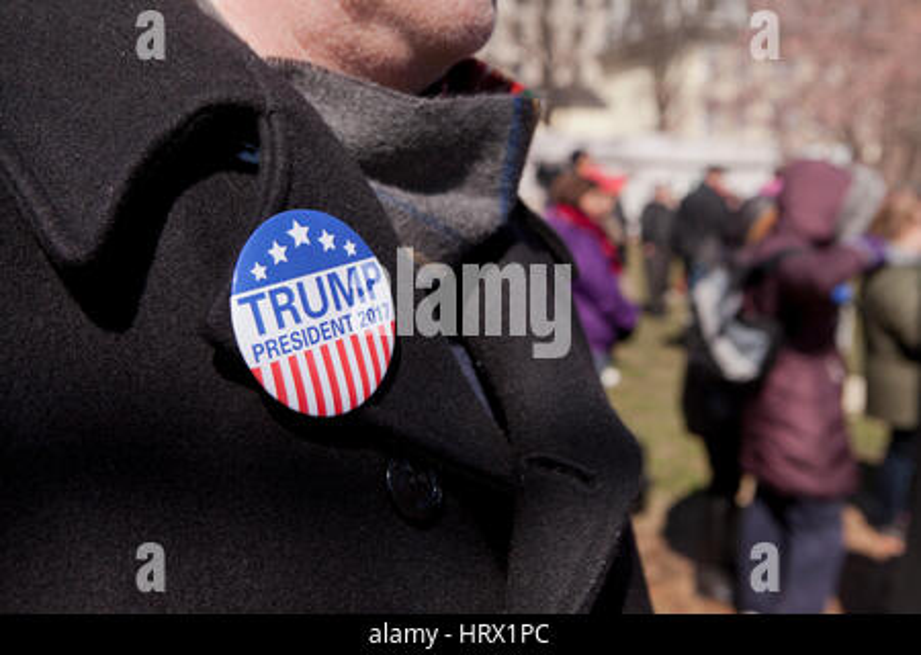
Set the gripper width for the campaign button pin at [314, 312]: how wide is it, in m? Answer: 0.074 m
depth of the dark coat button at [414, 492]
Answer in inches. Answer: 19.2 in
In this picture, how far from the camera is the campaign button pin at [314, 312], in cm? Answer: 46.9 cm
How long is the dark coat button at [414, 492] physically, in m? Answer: 0.027 m
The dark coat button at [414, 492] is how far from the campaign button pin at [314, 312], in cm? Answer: 7.8 cm
